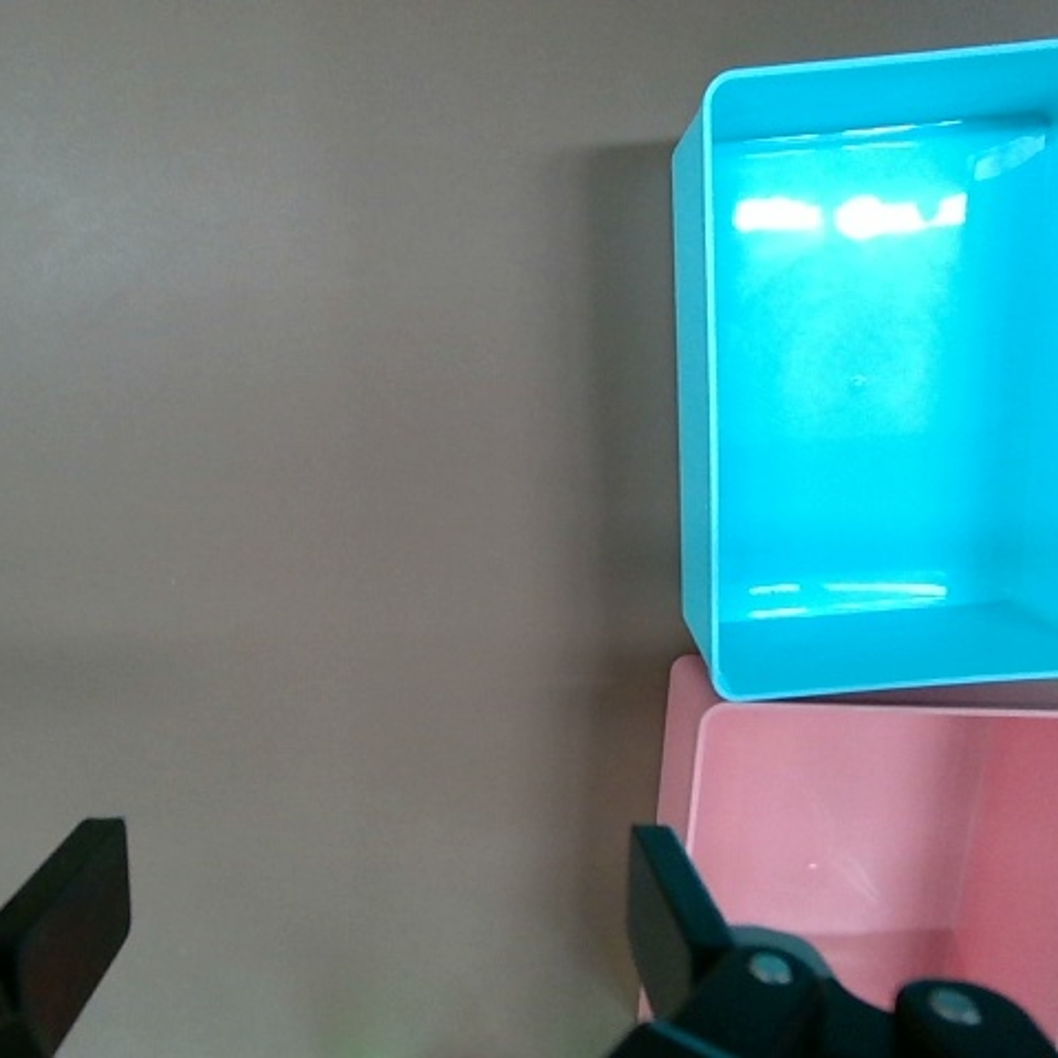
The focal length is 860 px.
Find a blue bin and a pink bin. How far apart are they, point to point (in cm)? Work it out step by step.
Blue bin: at (909, 230), depth ≈ 47.8 cm
Pink bin: at (924, 838), depth ≈ 55.6 cm
Gap across the image ≈ 37.6 cm
Depth gap = 55.6 − 47.8 = 7.8 cm
Straight-line distance = √(gap across the image² + depth gap²) = √(37.6² + 7.8²) = 38.4 cm
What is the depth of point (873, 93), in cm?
41.0
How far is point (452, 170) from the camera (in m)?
0.448
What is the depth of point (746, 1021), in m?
0.095
